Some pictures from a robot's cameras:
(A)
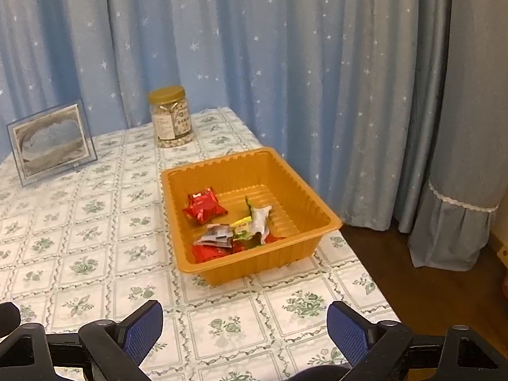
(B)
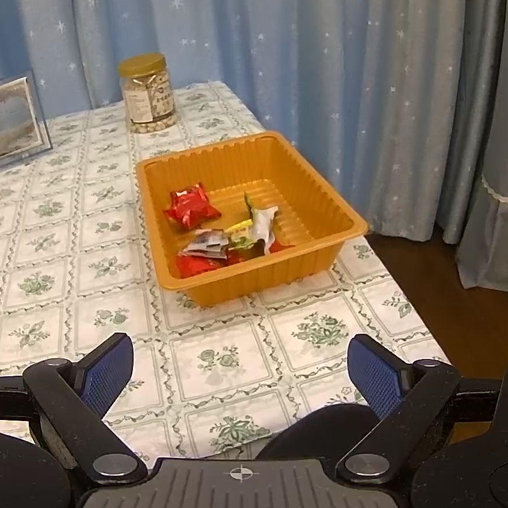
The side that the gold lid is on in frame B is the left.
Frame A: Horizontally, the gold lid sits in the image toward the left.
